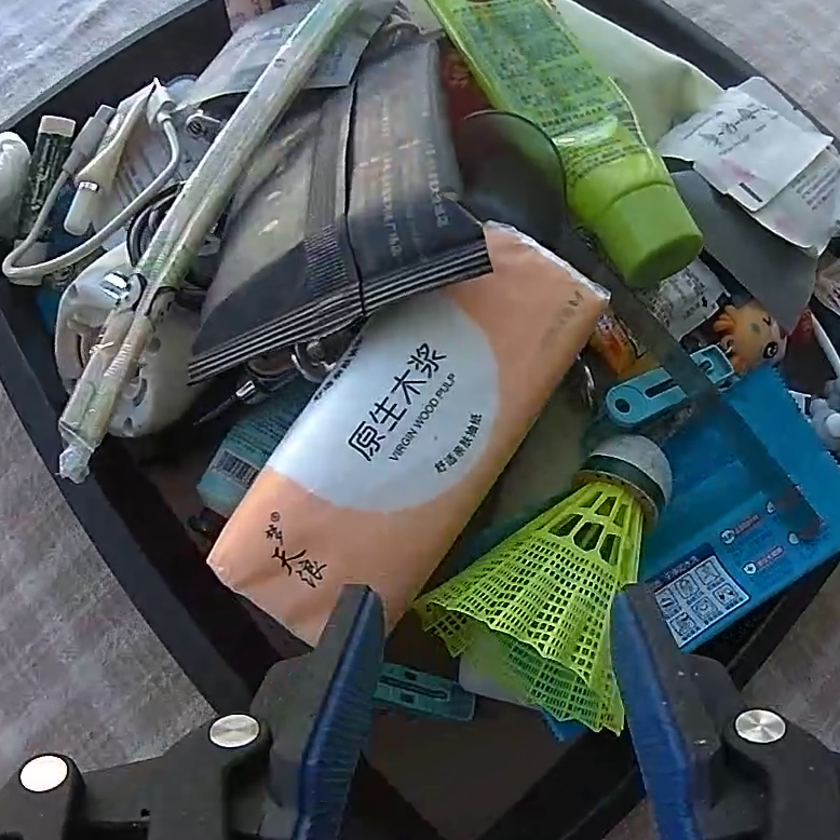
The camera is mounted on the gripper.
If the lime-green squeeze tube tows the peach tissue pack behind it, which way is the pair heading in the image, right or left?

right

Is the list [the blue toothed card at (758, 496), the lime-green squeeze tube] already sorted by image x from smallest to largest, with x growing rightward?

no

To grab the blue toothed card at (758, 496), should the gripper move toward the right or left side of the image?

right

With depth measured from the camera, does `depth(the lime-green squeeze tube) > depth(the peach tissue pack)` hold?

yes

